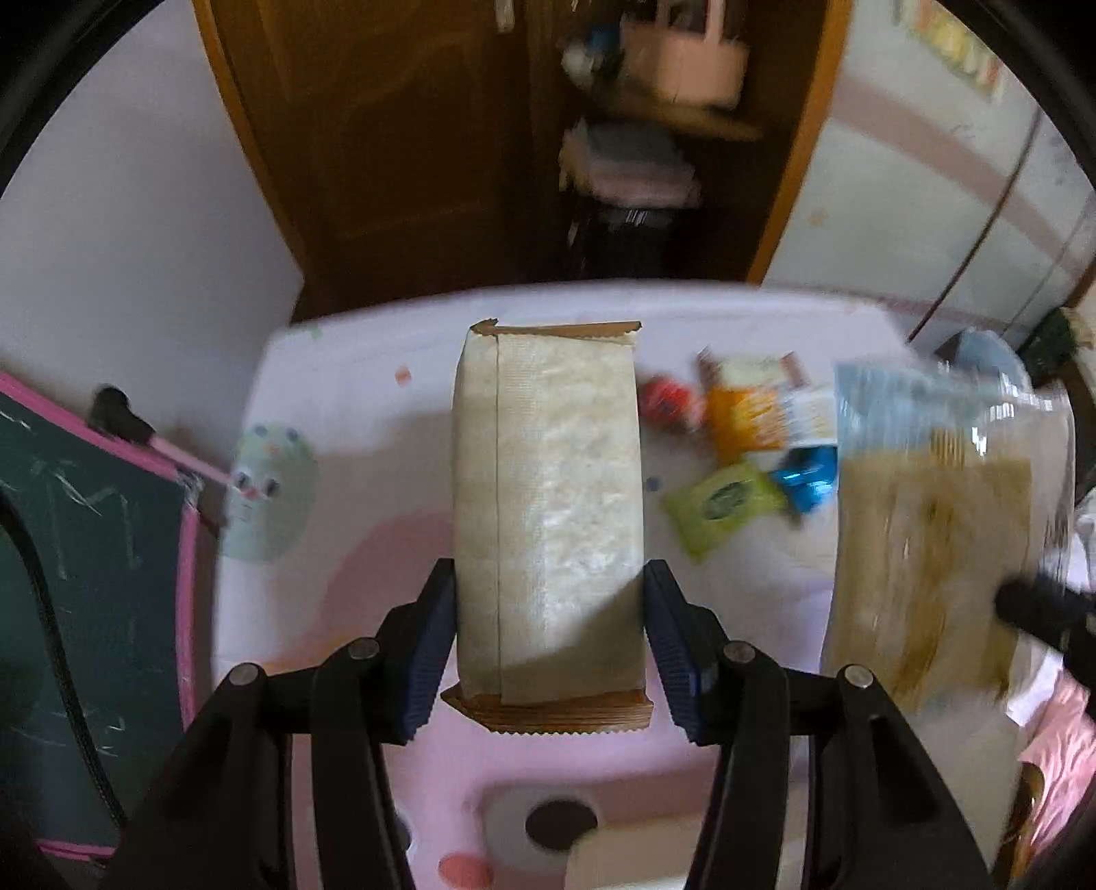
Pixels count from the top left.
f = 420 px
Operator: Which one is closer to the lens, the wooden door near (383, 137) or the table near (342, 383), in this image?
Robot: table
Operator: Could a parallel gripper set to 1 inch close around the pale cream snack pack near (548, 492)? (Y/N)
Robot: N.
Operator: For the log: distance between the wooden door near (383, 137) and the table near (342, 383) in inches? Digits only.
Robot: 42.8
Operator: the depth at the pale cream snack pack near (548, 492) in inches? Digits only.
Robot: 4.5
